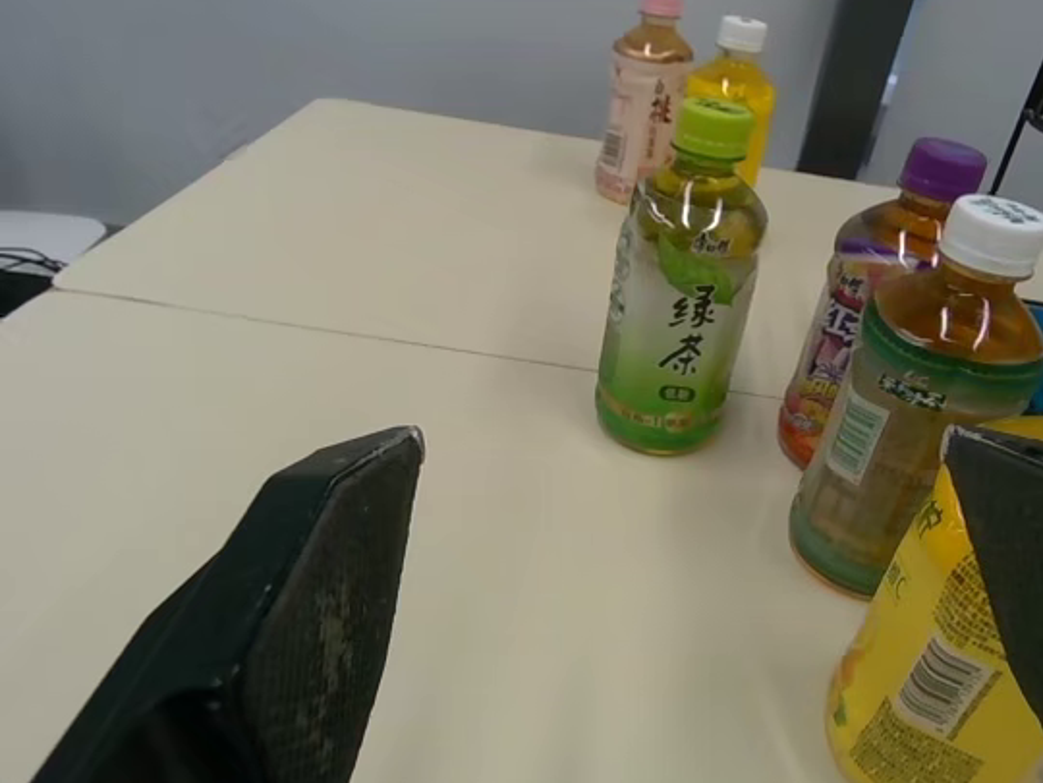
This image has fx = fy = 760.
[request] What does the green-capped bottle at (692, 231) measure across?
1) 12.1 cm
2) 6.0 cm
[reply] 2
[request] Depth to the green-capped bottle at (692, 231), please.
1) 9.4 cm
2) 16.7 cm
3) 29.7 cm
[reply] 3
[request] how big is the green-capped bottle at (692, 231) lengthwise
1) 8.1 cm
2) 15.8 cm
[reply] 2
